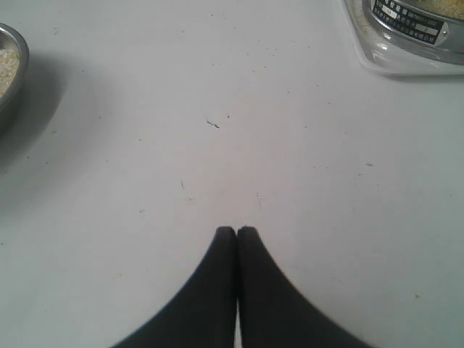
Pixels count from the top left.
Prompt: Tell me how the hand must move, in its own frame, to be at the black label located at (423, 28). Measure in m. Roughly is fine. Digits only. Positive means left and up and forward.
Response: [-0.18, 0.07, 0.27]

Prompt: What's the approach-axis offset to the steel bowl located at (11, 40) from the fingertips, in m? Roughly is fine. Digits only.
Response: 0.27

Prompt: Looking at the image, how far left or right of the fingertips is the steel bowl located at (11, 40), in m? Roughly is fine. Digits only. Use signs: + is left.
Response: 0.22

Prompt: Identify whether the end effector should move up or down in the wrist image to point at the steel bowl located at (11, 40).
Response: up

